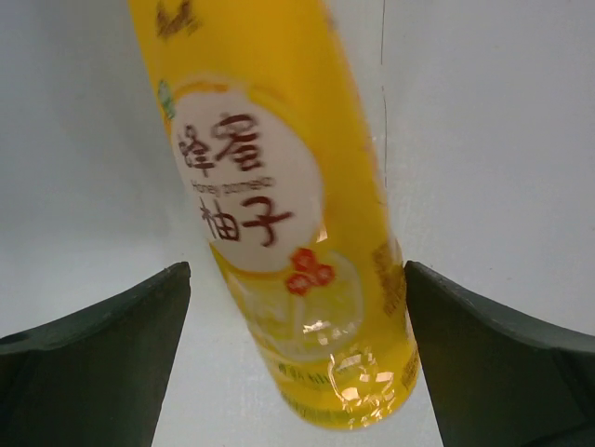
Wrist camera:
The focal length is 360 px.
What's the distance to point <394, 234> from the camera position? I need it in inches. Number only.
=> 7.3
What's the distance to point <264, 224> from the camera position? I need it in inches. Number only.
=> 4.0
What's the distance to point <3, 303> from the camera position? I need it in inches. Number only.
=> 6.5
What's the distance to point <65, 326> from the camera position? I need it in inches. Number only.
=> 3.3
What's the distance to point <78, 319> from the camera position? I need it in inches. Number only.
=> 3.5
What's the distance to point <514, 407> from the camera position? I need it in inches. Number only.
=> 2.9
